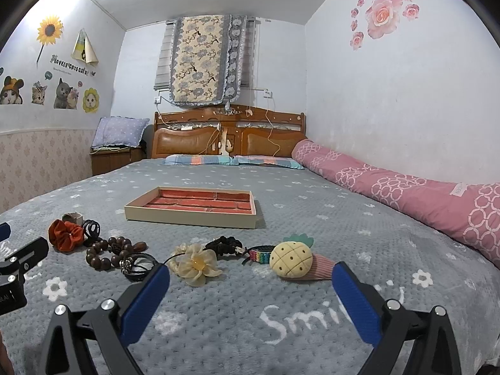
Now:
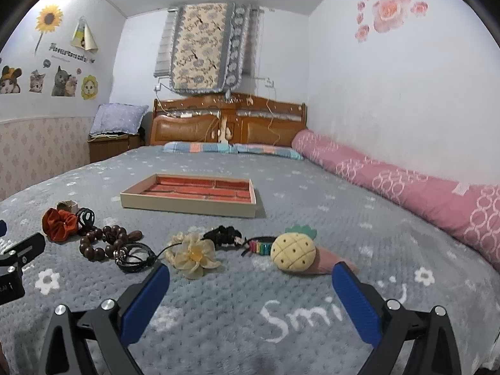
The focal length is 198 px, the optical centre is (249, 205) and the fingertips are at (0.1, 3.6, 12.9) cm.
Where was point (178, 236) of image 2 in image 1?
[181, 247]
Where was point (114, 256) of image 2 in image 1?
[120, 266]
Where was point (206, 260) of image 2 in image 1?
[208, 269]
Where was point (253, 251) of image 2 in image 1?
[253, 260]
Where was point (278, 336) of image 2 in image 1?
[276, 338]
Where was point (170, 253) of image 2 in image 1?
[174, 263]
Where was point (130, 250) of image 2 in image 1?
[135, 260]
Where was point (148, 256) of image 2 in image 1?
[153, 266]
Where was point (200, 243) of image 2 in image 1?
[202, 253]
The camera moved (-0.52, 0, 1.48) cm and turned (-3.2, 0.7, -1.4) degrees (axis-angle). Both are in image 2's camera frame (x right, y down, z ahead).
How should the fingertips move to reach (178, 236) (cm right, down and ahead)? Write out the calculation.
Same point in image 1: (181, 247)
Lens distortion: small
Corrected for the turn = (181, 247) rotated by (3.2, -0.7, 1.4) degrees = (178, 234)
Shift in y = 234 - 236 = -2 px, too small to triangulate
Estimated depth ≈ 29.0 cm
Right of the camera ≈ -11.1 cm
Down from the camera ≈ 4.8 cm
Offset = (right, down, depth) - fingertips = (-11.1, 4.8, 29.0) - (0.1, 3.6, 12.9) = (-11.2, 1.2, 16.1) cm
Between the fingers? no
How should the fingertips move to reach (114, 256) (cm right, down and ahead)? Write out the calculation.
Same point in image 1: (120, 266)
Lens distortion: too large to triangulate
Estimated depth ≈ 22.3 cm
Right of the camera ≈ -19.0 cm
Down from the camera ≈ 7.2 cm
Offset = (right, down, depth) - fingertips = (-19.0, 7.2, 22.3) - (0.1, 3.6, 12.9) = (-19.1, 3.6, 9.4) cm
Between the fingers? no
